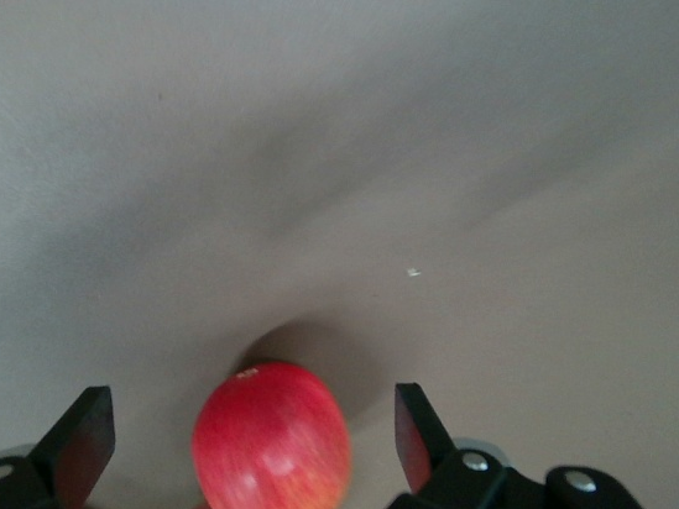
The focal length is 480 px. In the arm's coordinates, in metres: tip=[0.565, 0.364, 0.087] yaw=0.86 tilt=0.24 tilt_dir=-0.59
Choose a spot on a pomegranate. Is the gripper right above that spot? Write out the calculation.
Pomegranate: pixel (271, 440)
Spot straight below the gripper: (258, 270)
Offset right in the picture ≈ 0.005 m
Offset up in the picture ≈ -0.061 m
Picture right, in the arm's axes = (cos(yaw), sin(yaw)) = (cos(0.86), sin(0.86)) = (0.652, 0.758)
Picture up, in the arm's axes = (-sin(yaw), cos(yaw)) = (-0.758, 0.652)
Move = offset right · picture right + offset up · picture up = 0.005 · (0.652, 0.758) + (-0.061) · (-0.758, 0.652) = (0.049, -0.036) m
Goal = tip + move = (0.565, 0.364) + (0.049, -0.036) = (0.614, 0.328) m
Distance to move = √(0.049² + (-0.036)²) = 0.061 m
Lined up (within 0.02 m)? 0.061 ≥ 0.02, so no
